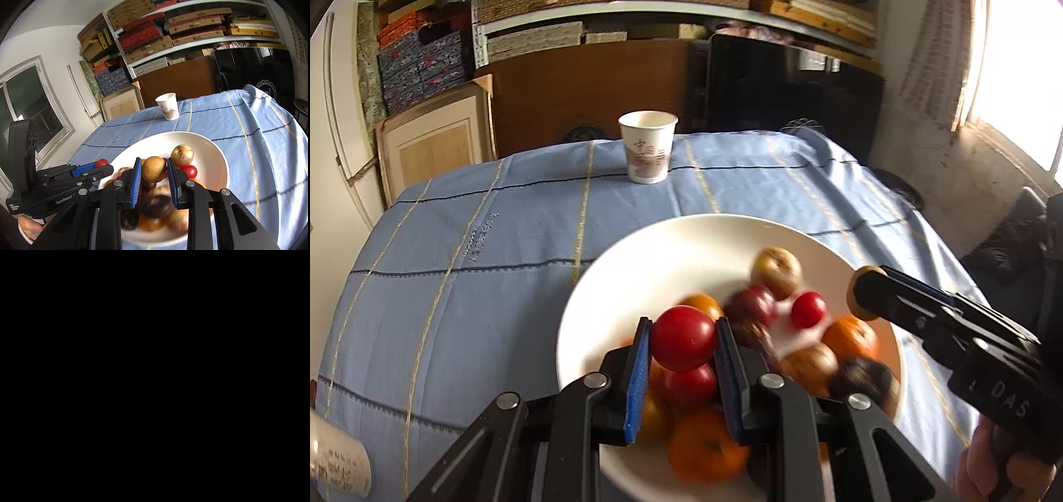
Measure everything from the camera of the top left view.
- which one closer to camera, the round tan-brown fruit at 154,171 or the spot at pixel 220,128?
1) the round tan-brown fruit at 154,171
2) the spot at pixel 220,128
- 1)
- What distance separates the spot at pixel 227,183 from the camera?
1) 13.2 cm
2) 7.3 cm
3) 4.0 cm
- 1)
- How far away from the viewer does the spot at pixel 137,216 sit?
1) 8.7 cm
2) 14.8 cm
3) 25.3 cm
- 2)
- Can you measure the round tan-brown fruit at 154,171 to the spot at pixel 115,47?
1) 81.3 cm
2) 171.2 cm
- 2)
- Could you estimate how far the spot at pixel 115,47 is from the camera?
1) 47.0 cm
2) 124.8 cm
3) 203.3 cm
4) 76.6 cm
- 2)
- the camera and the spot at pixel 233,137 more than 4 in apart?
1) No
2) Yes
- 2)
